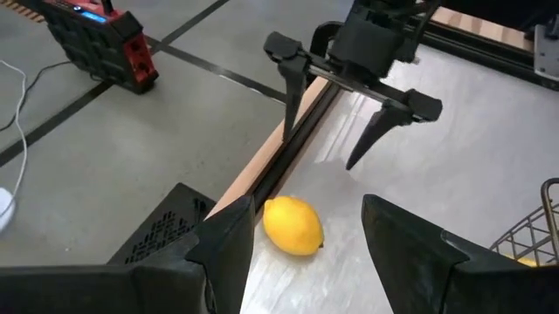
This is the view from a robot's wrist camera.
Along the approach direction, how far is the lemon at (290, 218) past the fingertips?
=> Roughly 0.141 metres.
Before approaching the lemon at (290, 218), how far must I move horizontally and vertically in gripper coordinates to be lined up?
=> 0.003 metres left and 0.091 metres down.
